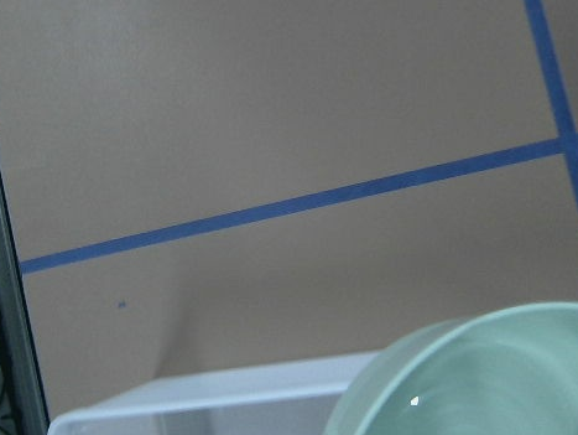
(1) the spot at pixel x=520, y=138 or the spot at pixel x=71, y=72 nearer to camera
[1] the spot at pixel x=520, y=138
[2] the spot at pixel x=71, y=72
Solution: 1
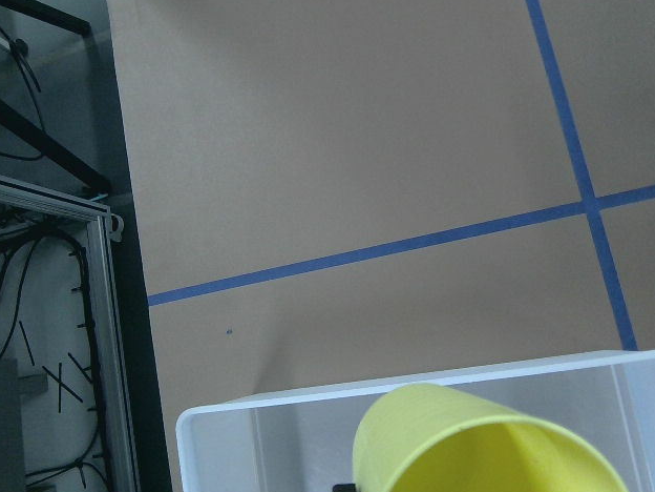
(2) the spot at pixel x=55, y=424 or the spot at pixel x=410, y=417 nearer to camera
[1] the spot at pixel x=55, y=424
[2] the spot at pixel x=410, y=417
Solution: 2
